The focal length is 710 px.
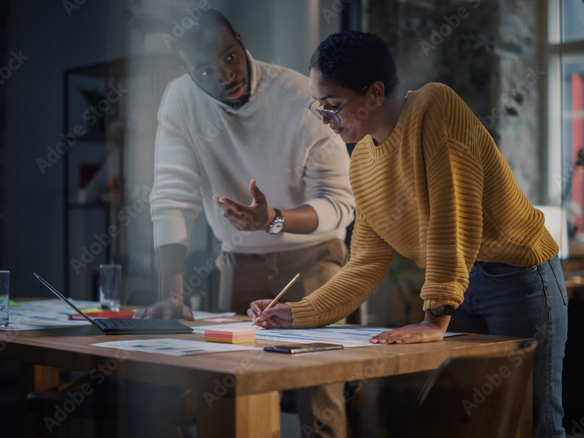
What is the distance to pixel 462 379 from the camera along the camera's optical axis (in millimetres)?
1117

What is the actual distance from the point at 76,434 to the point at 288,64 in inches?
73.5

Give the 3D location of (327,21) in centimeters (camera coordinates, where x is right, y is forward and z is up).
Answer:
(15, 305, 85)

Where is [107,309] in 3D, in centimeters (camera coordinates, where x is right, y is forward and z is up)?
(-57, 217, -28)

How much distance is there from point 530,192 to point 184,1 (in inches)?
113

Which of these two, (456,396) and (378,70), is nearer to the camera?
(456,396)

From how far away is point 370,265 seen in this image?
1750mm

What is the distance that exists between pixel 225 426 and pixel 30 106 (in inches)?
90.4

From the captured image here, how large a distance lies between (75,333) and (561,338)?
3.54 feet

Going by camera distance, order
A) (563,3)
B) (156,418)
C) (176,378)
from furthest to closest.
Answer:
(563,3), (156,418), (176,378)

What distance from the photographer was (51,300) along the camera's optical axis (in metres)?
2.63

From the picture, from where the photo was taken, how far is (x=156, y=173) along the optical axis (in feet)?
8.41

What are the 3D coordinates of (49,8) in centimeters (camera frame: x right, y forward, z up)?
(-101, 295, 88)

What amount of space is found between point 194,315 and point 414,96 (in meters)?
0.95

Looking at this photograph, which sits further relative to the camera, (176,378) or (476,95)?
(476,95)

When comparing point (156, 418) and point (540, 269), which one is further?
point (156, 418)

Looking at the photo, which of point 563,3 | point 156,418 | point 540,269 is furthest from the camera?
point 563,3

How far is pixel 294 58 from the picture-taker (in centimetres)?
273

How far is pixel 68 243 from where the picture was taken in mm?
3031

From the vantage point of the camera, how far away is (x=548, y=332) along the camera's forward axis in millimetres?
1549

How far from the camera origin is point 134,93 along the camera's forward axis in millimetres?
3039

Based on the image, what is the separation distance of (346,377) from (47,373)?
4.73ft

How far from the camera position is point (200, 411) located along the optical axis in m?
1.08
